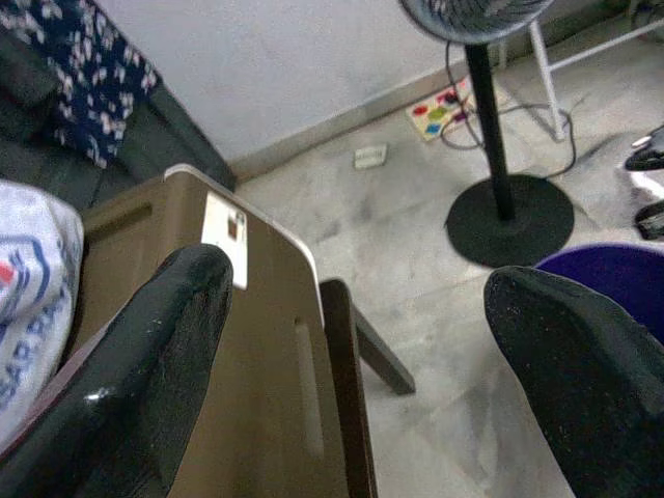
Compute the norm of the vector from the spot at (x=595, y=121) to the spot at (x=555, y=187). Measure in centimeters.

25.5 cm

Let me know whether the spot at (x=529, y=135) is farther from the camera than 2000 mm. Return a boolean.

False

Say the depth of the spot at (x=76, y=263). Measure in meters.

0.392 m

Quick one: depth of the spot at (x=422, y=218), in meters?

1.135 m

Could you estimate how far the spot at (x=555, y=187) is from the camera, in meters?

0.995 m

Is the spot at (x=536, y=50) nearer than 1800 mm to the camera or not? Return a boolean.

True

